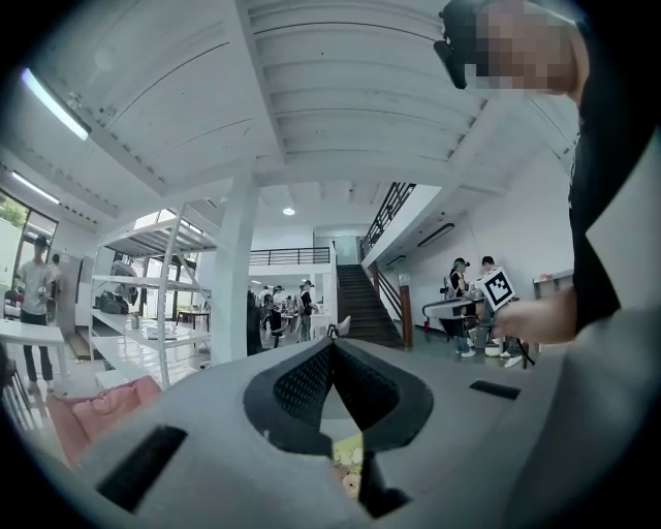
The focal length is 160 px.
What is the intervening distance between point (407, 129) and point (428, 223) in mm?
2408

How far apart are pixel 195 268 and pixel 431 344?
29.108 feet

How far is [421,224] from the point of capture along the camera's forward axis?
3.147m

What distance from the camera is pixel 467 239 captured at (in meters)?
2.574

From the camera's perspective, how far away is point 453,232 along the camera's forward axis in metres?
2.924

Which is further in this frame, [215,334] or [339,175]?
[339,175]

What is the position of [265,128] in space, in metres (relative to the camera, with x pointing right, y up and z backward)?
(-0.541, 1.128, -1.031)

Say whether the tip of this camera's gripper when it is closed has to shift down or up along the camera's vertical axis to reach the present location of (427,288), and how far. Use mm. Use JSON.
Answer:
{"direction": "down", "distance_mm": 754}

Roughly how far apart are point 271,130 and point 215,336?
1.783 metres

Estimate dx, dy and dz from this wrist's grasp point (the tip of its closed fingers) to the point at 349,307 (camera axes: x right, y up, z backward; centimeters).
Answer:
(54.1, -122.2, -403.2)

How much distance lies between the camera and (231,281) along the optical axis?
1.139 meters

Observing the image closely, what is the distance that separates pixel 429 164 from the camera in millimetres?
1497

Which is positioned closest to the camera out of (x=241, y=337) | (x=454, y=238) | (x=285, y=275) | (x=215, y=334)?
(x=215, y=334)

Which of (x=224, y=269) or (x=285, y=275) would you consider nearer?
(x=224, y=269)

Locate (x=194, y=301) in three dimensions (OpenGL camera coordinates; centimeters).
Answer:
(-571.0, -170.9, -526.7)

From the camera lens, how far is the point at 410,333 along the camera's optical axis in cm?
277.2

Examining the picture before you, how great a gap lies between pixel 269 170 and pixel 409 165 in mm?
1542

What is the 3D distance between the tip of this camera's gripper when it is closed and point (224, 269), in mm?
1380

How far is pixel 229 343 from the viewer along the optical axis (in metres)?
1.011

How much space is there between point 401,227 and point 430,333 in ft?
9.520

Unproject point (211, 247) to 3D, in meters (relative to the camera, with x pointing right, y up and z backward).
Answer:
(-1.187, 0.136, -1.340)

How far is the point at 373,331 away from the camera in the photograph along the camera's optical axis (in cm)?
332.0

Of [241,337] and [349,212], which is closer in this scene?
[241,337]

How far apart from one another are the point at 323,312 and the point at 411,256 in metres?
3.363

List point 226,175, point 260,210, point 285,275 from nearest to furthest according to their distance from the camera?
point 226,175 < point 285,275 < point 260,210

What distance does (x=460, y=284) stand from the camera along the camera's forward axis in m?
1.968

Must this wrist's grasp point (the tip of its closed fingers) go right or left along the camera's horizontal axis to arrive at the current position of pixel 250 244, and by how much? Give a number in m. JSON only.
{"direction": "left", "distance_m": 0.798}
